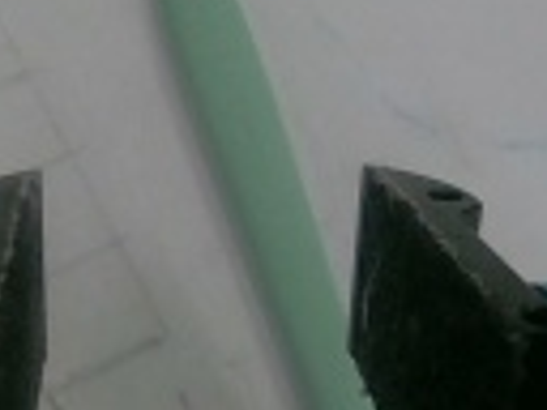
(1) How far off is the surface at <463, 249> from whoever took this picture? Tell me briefly.
Solution: Looks like 0.088 m.
(2) What's the depth to the surface at <100, 254>? Tell me briefly.
Solution: Depth: 0.169 m.
(3) Out of the surface at <502, 407> and the surface at <130, 241>, which is closer in? Answer in a sentence.
Solution: I'd say the surface at <502, 407>.
(4) The surface at <514, 181>: more than 0.08 m from the lens or not?
Solution: yes
